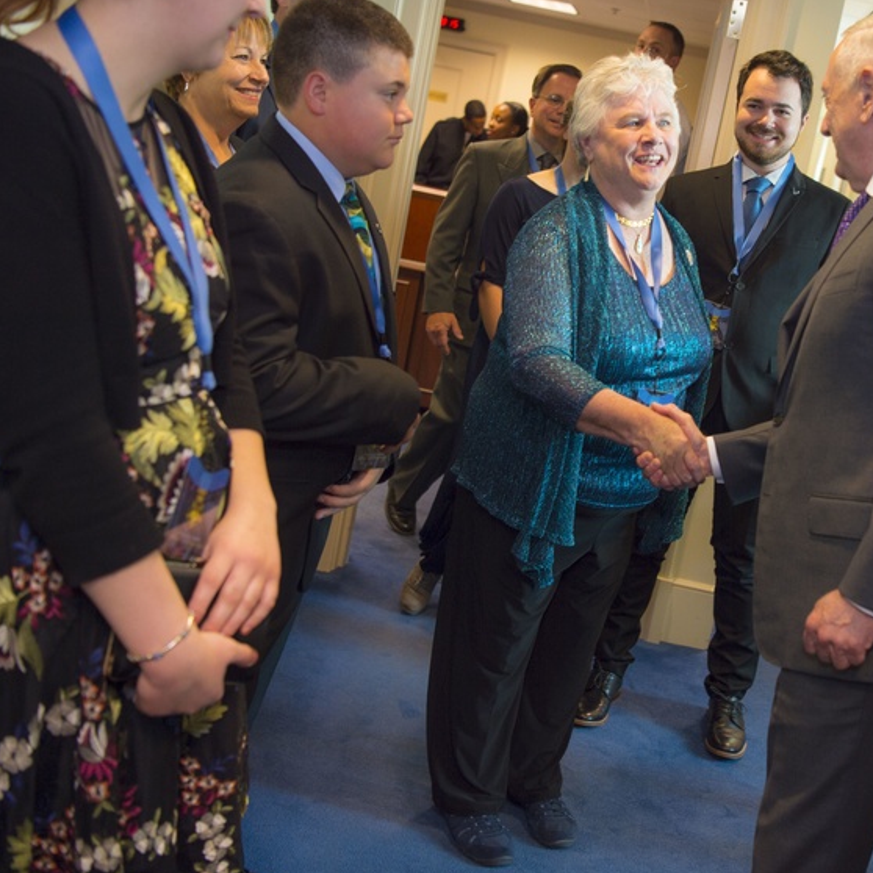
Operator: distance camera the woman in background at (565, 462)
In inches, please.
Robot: 98.3 in.
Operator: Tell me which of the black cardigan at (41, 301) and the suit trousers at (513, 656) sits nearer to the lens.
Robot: The black cardigan.
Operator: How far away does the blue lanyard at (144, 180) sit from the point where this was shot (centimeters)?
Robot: 155.9 cm.
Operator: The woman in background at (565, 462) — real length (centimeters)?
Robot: 151.8 cm.
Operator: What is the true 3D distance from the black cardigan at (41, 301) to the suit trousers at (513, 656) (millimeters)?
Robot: 1420 mm.
